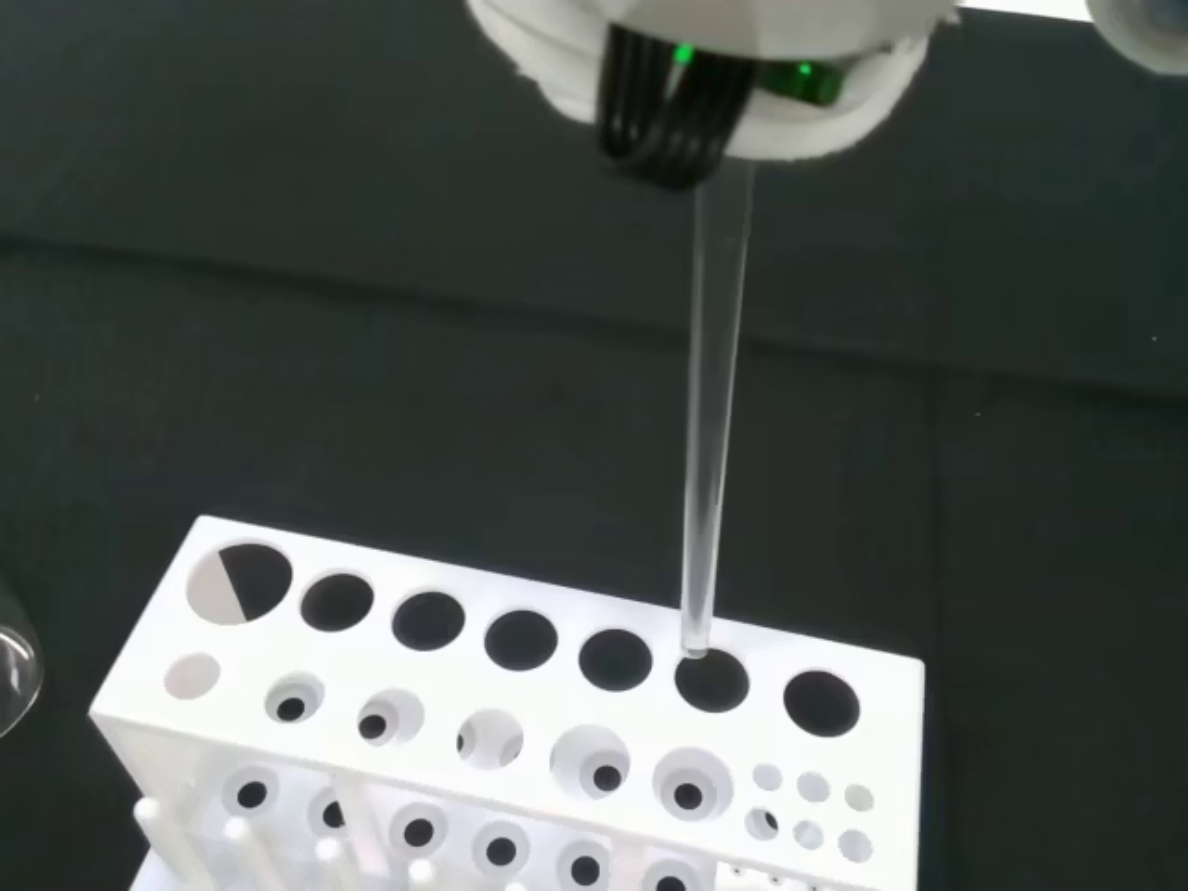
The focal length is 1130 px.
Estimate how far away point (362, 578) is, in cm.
35.2
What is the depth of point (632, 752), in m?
0.315
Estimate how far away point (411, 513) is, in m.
0.470
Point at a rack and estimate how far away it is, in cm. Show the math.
Pixel: (277, 736)
Opposite edges: (93, 703), (923, 703)
Span in the image = 923 − 93 = 830 px
True span ≈ 23.5 cm
Depth = focal length × true span ÷ span in the image = 1130 × 23.5 ÷ 830 = 32.0 cm
